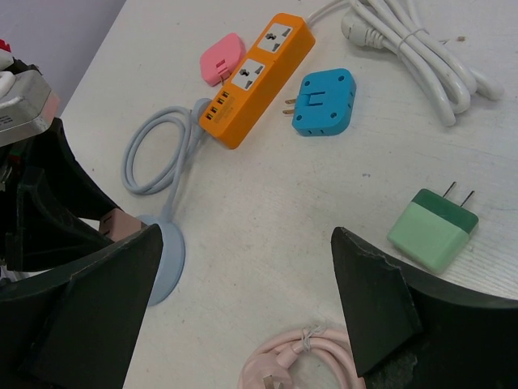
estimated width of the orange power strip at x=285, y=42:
5.5 cm
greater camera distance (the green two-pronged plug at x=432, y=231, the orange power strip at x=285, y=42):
the orange power strip
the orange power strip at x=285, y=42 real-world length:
15.7 cm
